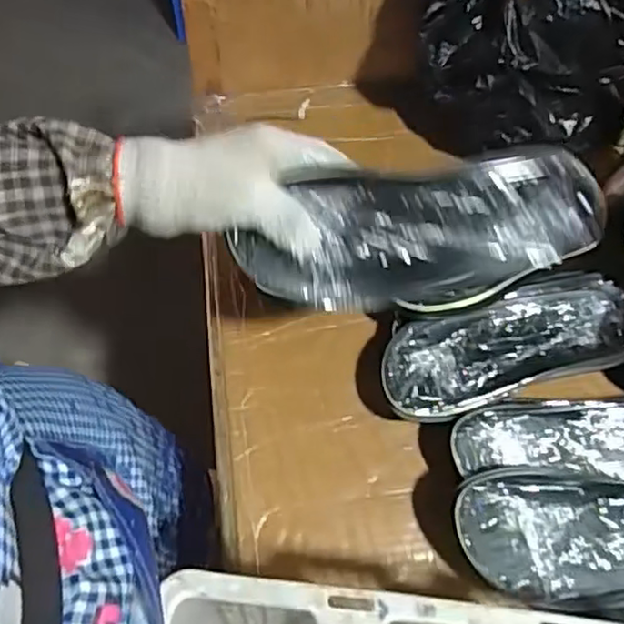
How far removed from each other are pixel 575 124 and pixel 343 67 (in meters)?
0.267

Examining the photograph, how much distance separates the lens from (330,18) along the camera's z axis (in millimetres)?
678

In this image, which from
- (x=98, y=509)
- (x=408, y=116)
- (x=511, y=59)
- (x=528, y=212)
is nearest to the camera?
(x=98, y=509)

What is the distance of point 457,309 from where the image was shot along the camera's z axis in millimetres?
610

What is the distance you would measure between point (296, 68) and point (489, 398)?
16.81 inches

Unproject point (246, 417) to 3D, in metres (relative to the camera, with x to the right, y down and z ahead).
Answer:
(-0.063, 0.089, 0.618)

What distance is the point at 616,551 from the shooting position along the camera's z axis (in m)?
0.540

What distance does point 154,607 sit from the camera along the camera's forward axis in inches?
14.82

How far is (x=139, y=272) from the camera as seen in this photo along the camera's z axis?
1288 millimetres

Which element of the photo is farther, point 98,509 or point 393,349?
point 393,349

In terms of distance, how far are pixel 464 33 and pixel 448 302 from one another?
26.8 centimetres

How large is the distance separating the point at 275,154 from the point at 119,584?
25.7cm

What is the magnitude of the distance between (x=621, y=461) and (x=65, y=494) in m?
0.433

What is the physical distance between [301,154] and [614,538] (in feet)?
1.221

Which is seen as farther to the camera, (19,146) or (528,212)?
(528,212)

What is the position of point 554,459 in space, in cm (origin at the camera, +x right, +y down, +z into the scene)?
(19.4, 11.0, 57.4)

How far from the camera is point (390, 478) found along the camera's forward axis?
605 mm

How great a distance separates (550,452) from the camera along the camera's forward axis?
22.63 inches

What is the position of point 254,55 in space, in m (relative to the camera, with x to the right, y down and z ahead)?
(-0.069, -0.307, 0.705)

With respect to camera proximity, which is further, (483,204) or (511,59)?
(511,59)

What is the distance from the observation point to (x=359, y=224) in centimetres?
42.5

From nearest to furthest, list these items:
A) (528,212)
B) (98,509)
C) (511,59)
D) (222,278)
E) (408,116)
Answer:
(98,509)
(528,212)
(511,59)
(222,278)
(408,116)

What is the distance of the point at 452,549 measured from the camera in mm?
581
